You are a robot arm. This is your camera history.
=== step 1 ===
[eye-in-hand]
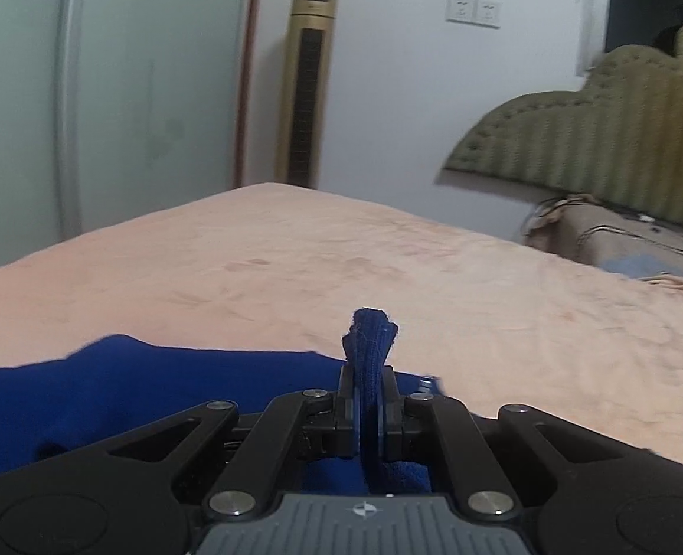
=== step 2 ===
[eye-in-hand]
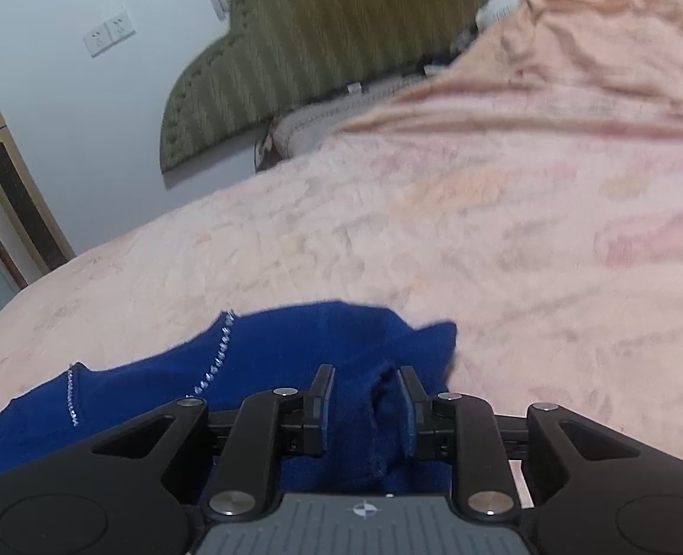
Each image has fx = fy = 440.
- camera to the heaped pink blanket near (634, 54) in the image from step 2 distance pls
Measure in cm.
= 42.6
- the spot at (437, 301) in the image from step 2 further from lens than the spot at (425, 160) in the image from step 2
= No
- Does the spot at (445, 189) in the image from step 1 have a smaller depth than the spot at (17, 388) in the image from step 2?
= No
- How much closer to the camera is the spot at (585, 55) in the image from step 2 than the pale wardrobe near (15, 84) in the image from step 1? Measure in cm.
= 16.1
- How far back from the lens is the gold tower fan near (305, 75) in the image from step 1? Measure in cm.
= 115.6
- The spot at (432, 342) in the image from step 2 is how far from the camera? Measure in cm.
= 21.0
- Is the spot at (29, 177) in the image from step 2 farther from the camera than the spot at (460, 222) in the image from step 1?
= No
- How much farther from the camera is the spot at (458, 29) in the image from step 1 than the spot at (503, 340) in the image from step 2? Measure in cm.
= 99.2
